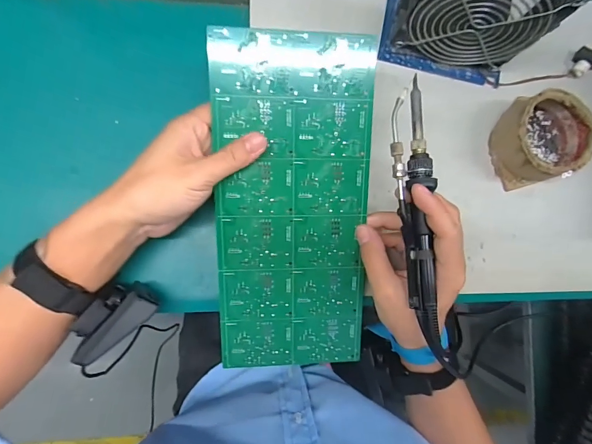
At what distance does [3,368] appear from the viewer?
282 millimetres

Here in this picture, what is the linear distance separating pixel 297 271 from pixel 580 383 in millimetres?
634

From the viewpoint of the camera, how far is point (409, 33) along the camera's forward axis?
32.9cm

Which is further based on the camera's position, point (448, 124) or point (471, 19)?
point (448, 124)

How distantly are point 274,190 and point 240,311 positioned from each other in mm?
119

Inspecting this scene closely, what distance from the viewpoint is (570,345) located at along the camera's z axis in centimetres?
62.1

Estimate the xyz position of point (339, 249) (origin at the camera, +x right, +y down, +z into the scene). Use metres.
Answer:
(0.041, 0.026, 0.323)

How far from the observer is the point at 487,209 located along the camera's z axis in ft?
1.189

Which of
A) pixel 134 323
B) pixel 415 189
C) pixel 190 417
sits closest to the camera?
pixel 415 189

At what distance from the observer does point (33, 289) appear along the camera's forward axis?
10.29 inches

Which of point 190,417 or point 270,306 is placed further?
point 190,417

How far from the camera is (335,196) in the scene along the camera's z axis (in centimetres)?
31.1

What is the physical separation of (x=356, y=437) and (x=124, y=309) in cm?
24.9

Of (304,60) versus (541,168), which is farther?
(541,168)

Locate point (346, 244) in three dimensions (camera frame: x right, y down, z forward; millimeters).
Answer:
(48, 21, 323)

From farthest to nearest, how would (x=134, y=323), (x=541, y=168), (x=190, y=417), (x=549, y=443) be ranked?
(x=549, y=443) > (x=190, y=417) > (x=541, y=168) > (x=134, y=323)

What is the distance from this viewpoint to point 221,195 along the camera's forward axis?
30.4 cm

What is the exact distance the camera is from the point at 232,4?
13.92 inches

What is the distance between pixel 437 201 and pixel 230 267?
7.34 inches

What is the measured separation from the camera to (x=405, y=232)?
28.2cm

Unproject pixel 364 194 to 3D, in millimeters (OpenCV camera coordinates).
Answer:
(62, -25, 312)

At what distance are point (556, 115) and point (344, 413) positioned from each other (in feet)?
1.296

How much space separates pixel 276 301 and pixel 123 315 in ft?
0.419
